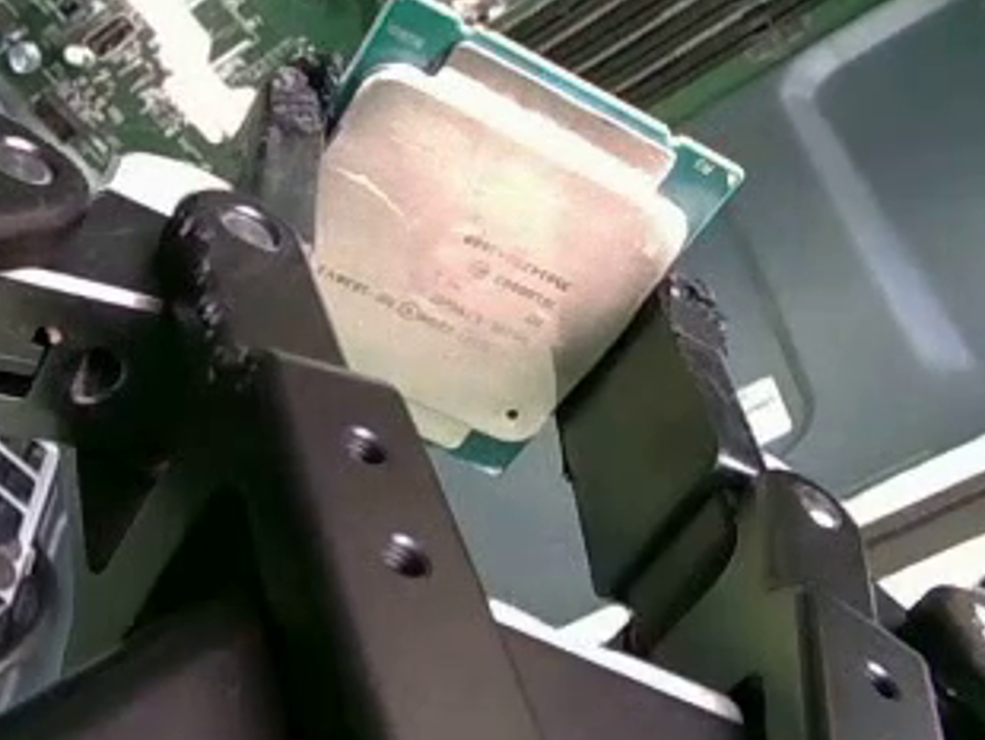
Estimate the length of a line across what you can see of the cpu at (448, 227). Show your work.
Physical size ~ 4.1 cm
Edges: (321, 156), (623, 325)
Apparent size = sqrt((623 - 321)**2 + (325 - 156)**2) = 346 px
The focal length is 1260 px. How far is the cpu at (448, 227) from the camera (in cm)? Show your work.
Depth = focal length * physical size / apparent size = 1260 * 4.1 / 346 = 14.9 cm
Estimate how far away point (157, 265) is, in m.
0.115
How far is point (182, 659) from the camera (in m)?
0.074
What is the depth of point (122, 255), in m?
0.113
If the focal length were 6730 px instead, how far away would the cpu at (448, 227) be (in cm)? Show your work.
Depth = focal length * physical size / apparent size = 6730 * 4.1 / 346 = 79.7 cm
